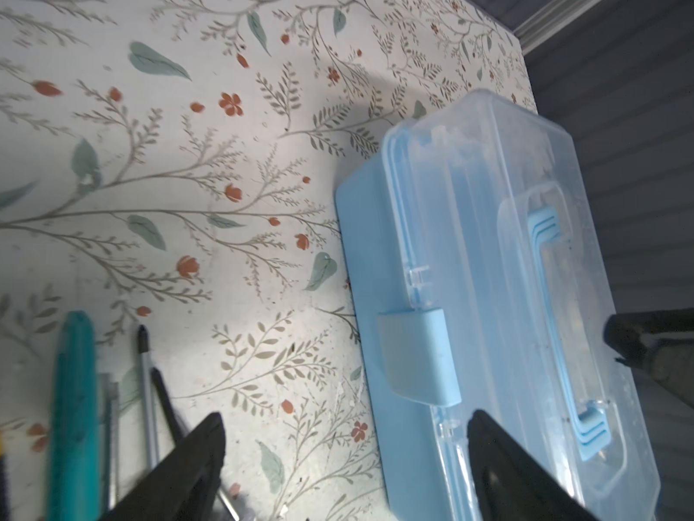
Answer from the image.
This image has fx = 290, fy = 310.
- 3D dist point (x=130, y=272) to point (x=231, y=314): 5.6 centimetres.
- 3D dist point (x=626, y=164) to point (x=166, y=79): 71.9 centimetres.
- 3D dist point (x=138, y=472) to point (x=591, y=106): 80.6 centimetres.
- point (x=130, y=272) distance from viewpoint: 15.3 centimetres.
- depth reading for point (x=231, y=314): 17.9 centimetres.
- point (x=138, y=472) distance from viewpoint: 14.1 centimetres.
